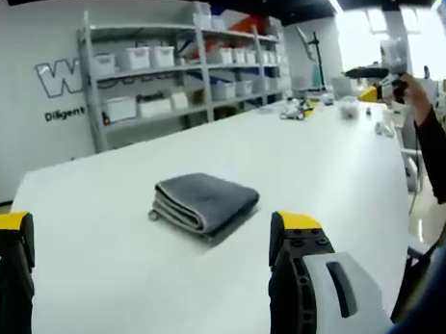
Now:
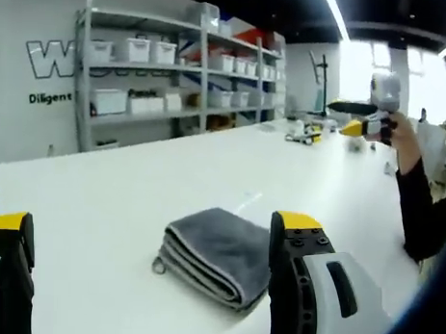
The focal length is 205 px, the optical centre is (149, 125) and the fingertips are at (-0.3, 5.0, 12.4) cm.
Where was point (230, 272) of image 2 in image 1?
[199, 209]
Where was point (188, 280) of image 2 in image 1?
[172, 221]
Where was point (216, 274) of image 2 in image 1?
[189, 211]
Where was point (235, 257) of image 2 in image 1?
[205, 200]
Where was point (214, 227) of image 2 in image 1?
[192, 182]
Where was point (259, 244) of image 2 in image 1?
[225, 191]
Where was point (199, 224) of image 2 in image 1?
[181, 181]
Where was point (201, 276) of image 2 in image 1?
[180, 215]
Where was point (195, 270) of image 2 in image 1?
[175, 212]
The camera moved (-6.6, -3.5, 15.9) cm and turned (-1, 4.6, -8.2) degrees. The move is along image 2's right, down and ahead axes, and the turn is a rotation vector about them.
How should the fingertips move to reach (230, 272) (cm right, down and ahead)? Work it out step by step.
Match in image 1: (199, 209)
Lens distortion: too large to triangulate
Estimated depth ≈ 20.1 cm
Right of the camera ≈ 10.7 cm
Down from the camera ≈ 19.4 cm
From the fingertips = (right, down, depth) - fingertips = (10.7, 19.4, 20.1) - (-0.3, 5.0, 12.4) = (11.0, 14.4, 7.7) cm
Between the fingers? no
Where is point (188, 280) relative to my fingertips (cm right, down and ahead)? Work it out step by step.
Match in image 1: (172, 221)
Lens distortion: too large to triangulate
Estimated depth ≈ 22.8 cm
Right of the camera ≈ 5.6 cm
Down from the camera ≈ 22.4 cm
From the fingertips = (right, down, depth) - fingertips = (5.6, 22.4, 22.8) - (-0.3, 5.0, 12.4) = (5.9, 17.4, 10.4) cm
Between the fingers? no
